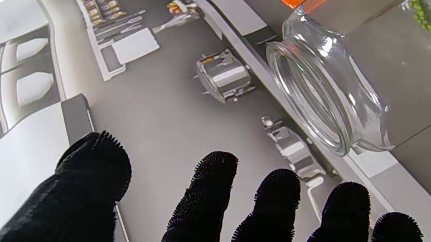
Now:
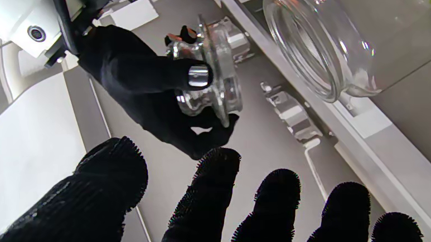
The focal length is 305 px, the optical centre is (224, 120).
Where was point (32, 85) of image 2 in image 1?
[29, 115]
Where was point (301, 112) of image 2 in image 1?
[304, 148]
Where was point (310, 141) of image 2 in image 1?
[313, 179]
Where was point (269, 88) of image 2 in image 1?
[270, 123]
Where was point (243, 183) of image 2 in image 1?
hidden
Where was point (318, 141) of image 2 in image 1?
[321, 179]
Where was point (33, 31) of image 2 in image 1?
moved
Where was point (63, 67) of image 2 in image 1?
[61, 97]
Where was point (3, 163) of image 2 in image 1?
out of view
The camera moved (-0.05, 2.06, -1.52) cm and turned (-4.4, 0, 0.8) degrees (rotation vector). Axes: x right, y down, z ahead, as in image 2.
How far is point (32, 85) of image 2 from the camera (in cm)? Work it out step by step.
Same point in image 1: (29, 115)
Lens distortion: small
Corrected for the turn = (29, 115) rotated by (4.4, 0, -0.8) degrees = (28, 94)
Shift in y = 94 - 85 = 9 px, too small to triangulate
Depth by eye ≈ 64.7 cm
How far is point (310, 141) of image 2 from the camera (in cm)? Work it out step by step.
Same point in image 1: (313, 179)
Lens distortion: small
Corrected for the turn = (313, 179) rotated by (4.4, 0, -0.8) degrees = (313, 154)
Shift in y = 154 - 141 = 13 px
Pixels from centre = 154 - 120 = 34 px
Depth = (focal length * move down - pixels from centre * move ahead) / shift = (305 * 2.06 - 34 * (-1.52)) / 13 = (628.3 - (-51.68)) / 13 = 679.98 / 13 = 52.3 cm
